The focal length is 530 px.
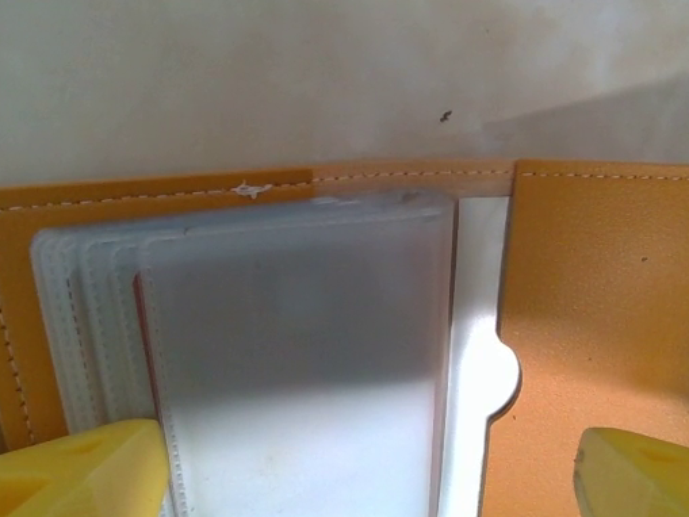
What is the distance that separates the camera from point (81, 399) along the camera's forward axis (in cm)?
9.3

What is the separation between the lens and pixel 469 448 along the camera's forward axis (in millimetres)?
130

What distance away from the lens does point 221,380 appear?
0.314ft

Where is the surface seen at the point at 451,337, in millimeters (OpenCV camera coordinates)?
(24, 17, 117)

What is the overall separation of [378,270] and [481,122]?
41mm

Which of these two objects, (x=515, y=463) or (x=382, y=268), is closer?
(x=382, y=268)

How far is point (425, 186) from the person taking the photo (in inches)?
4.11

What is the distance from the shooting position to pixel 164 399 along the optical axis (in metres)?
0.09

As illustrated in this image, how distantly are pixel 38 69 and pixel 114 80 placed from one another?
0.01 metres

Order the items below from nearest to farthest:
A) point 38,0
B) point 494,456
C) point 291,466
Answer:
point 38,0, point 291,466, point 494,456

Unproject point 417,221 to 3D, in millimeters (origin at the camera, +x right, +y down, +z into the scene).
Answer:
(13, -7, 97)

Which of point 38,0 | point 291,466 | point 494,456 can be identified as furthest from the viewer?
point 494,456

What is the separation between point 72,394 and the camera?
0.09 metres

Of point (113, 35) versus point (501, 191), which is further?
point (501, 191)

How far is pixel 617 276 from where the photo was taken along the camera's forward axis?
112 mm

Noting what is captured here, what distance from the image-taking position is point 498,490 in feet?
0.44

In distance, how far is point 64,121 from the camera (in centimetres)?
8.8

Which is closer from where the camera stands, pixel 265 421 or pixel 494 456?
pixel 265 421

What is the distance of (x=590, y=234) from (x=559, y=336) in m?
0.03

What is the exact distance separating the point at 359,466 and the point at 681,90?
118 mm

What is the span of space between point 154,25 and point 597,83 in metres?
0.09

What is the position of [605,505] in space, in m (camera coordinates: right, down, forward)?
(0.041, 0.039, 0.082)
